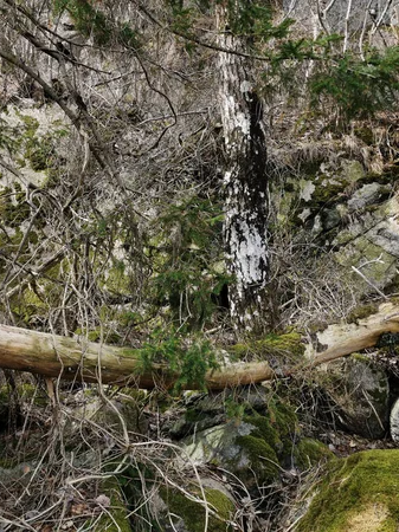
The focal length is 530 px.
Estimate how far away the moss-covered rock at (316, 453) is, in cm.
429.3
